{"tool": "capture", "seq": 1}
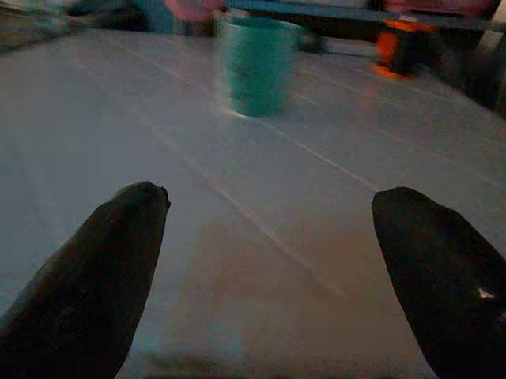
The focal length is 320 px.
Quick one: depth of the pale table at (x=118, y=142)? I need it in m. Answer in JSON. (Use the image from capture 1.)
{"answer_m": 0.278}

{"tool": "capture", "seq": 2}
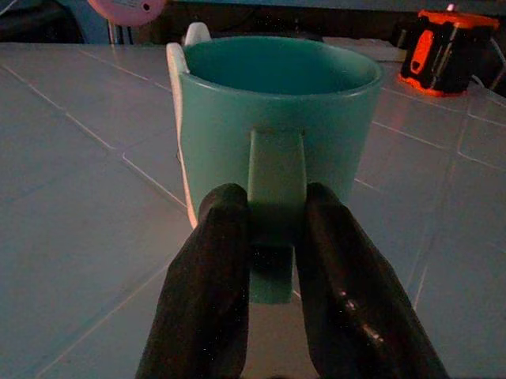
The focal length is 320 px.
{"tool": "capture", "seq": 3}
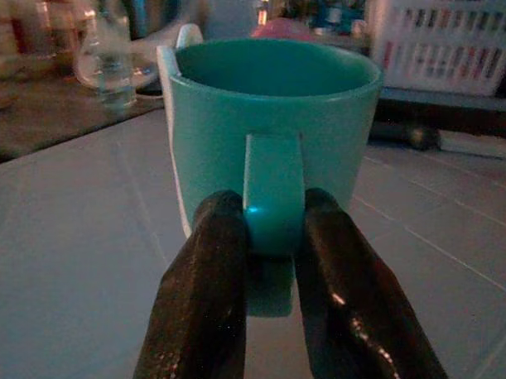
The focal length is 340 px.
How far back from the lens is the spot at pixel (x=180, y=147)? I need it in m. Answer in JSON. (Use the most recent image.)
{"answer_m": 0.118}

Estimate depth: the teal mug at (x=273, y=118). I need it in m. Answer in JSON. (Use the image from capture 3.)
{"answer_m": 0.094}

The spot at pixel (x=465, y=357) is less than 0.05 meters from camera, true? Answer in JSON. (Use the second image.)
{"answer": false}

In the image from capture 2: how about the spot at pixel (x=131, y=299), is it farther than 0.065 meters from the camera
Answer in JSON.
{"answer": true}

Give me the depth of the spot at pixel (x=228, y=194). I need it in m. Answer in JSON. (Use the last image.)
{"answer_m": 0.093}

